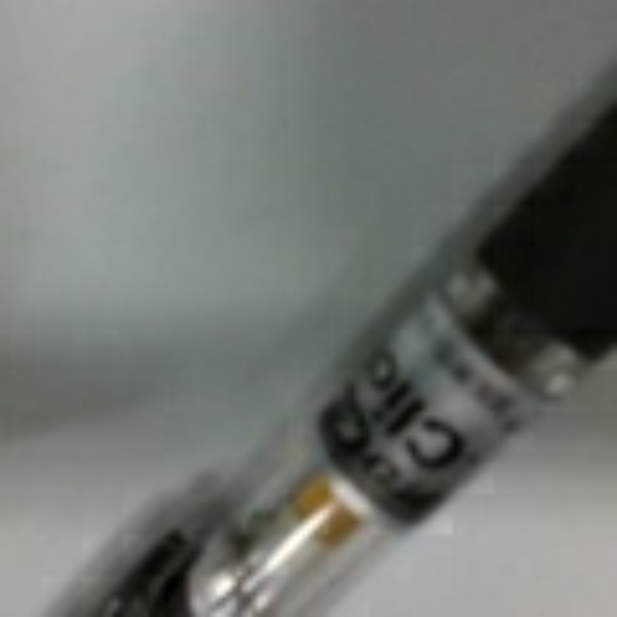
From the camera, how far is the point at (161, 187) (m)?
0.060 meters

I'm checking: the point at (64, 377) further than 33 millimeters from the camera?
yep

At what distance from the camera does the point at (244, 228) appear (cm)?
6.1 centimeters

